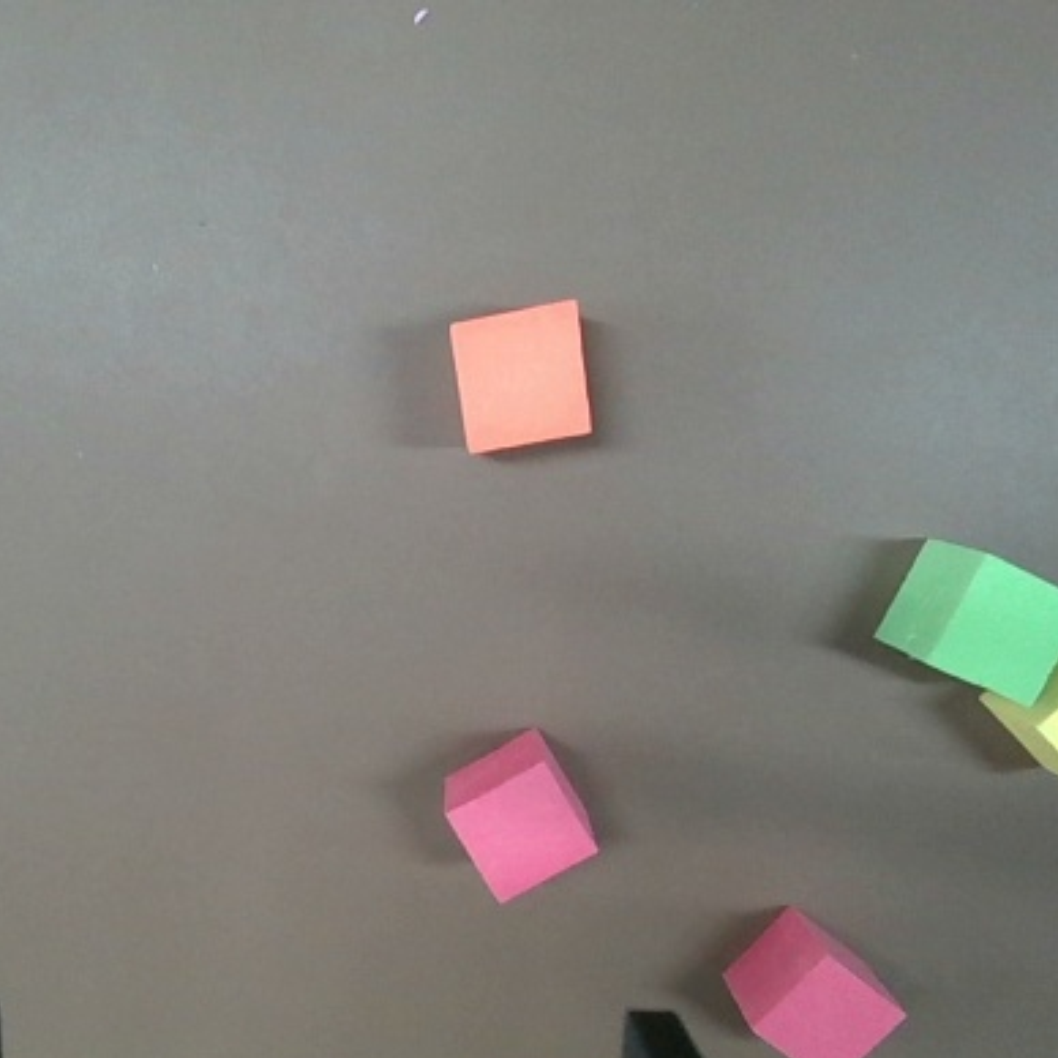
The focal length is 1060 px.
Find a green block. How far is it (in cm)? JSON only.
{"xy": [974, 614], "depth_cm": 51.6}
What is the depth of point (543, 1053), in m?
0.655
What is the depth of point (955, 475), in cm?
55.8
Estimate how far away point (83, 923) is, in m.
0.650
